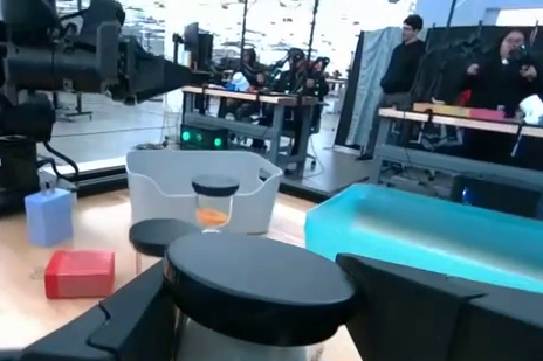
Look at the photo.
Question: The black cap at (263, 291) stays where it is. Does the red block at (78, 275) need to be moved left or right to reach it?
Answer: right

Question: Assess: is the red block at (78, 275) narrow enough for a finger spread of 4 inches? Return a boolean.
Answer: true

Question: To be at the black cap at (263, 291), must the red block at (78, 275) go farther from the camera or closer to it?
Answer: closer

